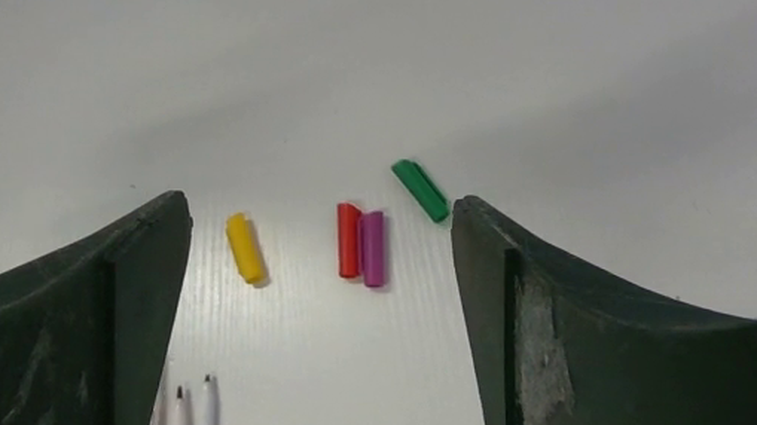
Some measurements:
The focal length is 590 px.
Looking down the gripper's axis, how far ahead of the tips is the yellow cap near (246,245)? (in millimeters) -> 85 millimeters
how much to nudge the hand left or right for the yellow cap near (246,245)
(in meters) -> left by 0.05 meters
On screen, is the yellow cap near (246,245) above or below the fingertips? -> below
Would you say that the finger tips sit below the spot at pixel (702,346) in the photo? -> no
